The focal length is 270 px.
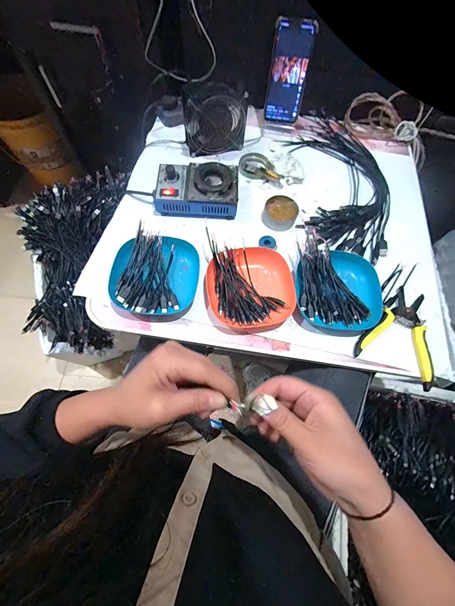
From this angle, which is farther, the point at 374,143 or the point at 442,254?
the point at 442,254

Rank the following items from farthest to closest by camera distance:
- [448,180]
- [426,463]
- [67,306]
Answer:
[448,180] > [67,306] > [426,463]

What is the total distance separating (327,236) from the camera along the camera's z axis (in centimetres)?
50.5

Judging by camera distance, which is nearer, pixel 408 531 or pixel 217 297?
pixel 408 531

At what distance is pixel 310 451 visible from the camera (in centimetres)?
22.5

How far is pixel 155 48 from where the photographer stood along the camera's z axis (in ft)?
1.720

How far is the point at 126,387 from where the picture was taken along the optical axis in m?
0.250

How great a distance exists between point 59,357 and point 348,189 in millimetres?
800

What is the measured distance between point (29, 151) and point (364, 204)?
117.3cm

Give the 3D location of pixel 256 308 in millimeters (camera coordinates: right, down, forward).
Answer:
(46, 8, 439)

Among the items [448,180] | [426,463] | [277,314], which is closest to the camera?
[277,314]

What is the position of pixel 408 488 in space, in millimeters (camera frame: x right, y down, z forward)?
(378, 387, 566)

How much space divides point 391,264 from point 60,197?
82.8cm

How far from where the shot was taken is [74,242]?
0.767 metres

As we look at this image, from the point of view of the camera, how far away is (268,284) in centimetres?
46.7

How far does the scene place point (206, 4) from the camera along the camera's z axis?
50.2cm

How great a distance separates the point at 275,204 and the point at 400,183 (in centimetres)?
28.2

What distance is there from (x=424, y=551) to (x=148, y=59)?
81.2cm

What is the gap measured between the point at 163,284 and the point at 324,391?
29.9 cm

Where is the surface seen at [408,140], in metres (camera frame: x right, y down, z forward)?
(0.406, -0.365, 0.611)

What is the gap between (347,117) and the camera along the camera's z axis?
624mm

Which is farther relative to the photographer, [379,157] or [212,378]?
[379,157]

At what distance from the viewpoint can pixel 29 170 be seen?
1096mm
